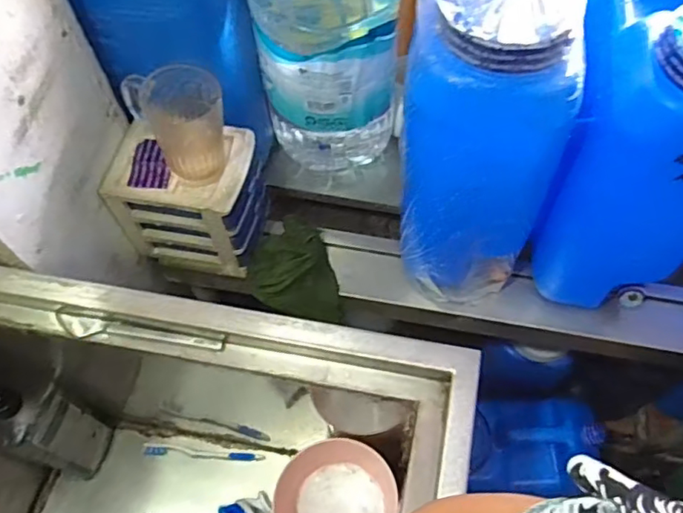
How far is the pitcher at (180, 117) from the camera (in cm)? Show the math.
Edges: (185, 65), (186, 183)
True span across the view ≈ 14.3 cm
Span in the image = sqrt((186 - 185)^2 + (183 - 65)^2) = 118 px
Focal length ≈ 580 px
Depth = focal length * true span / span in the image = 580 * 14.3 / 118 = 70.3 cm
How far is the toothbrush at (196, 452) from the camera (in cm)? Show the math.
Edges: (143, 449), (265, 457)
True span across the view ≈ 18.7 cm
Span in the image = sqrt((265 - 143)^2 + (457 - 449)^2) = 122 px
Depth = focal length * true span / span in the image = 580 * 18.7 / 122 = 88.9 cm
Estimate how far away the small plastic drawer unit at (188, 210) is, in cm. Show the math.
Edges: (99, 193), (266, 193)
True span across the view ≈ 23.3 cm
Span in the image = 266 - 99 = 167 px
Depth = focal length * true span / span in the image = 580 * 23.3 / 167 = 80.9 cm
